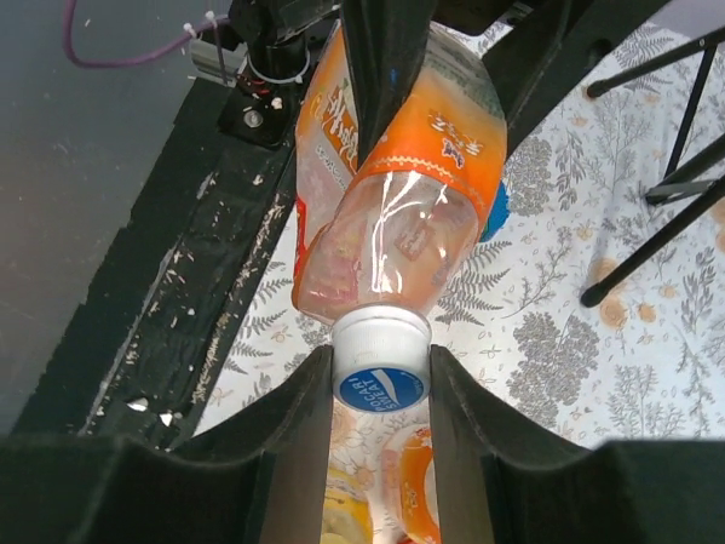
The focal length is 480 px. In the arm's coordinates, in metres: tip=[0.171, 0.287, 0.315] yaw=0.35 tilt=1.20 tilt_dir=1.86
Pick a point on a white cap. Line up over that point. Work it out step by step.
White cap: pixel (380, 339)
Going straight down, the gripper lands at: (383, 357)
Gap right in the image: about -0.003 m
Gap up in the image: about 0.002 m
Image right, in the arm's axes = (cos(yaw), sin(yaw)) = (cos(0.35), sin(0.35)) = (0.939, 0.343)
Image up, in the arm's axes = (-sin(yaw), cos(yaw)) = (-0.343, 0.939)
Move = gap right * image right + gap up * image up = -0.003 * (0.939, 0.343) + 0.002 * (-0.343, 0.939) = (-0.004, 0.001) m
Goal = tip + move = (0.171, 0.287) + (-0.004, 0.001) = (0.167, 0.288) m
Length of the move = sqrt((-0.004)^2 + 0.001^2) = 0.004 m
Lined up to begin with (within 0.02 m)? 0.004 < 0.02, so yes
